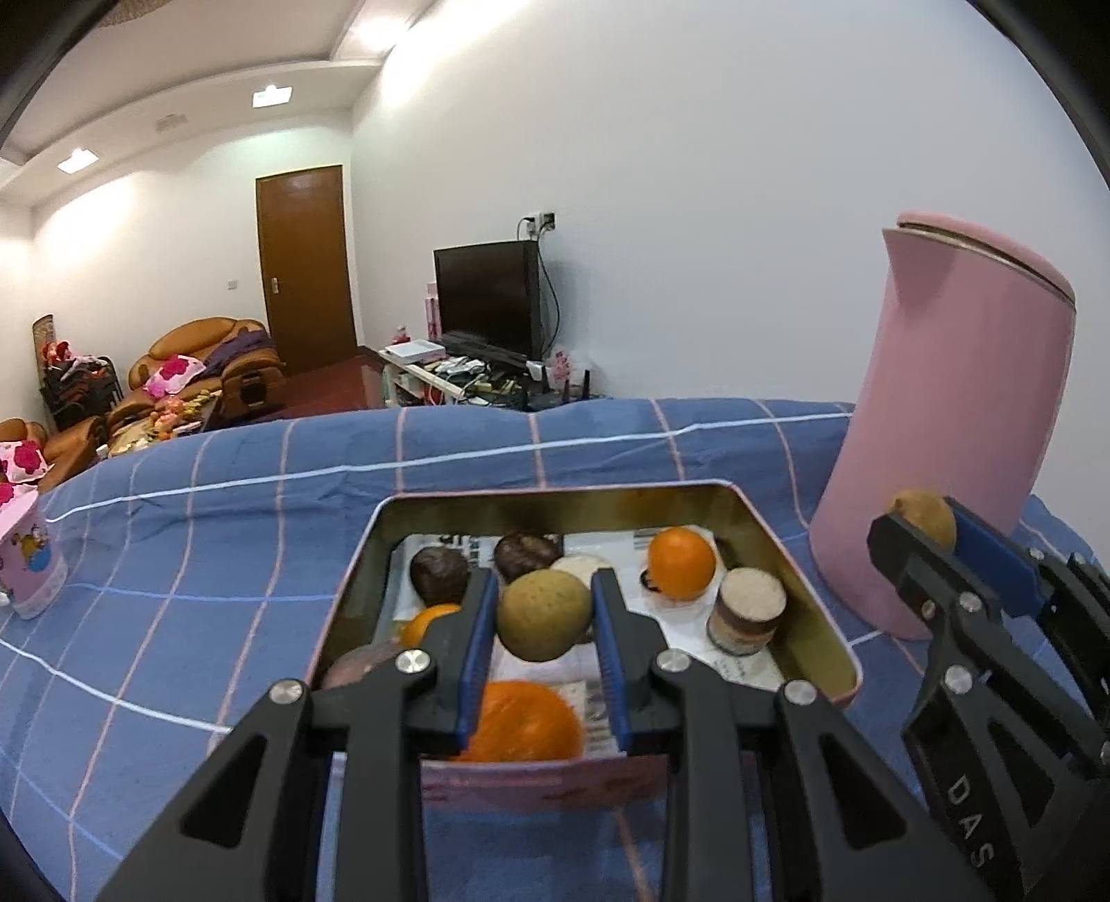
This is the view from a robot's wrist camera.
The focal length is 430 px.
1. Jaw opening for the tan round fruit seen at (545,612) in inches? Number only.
1.0
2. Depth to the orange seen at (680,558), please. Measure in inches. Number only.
7.9
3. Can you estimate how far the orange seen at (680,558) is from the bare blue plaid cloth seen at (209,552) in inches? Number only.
12.0
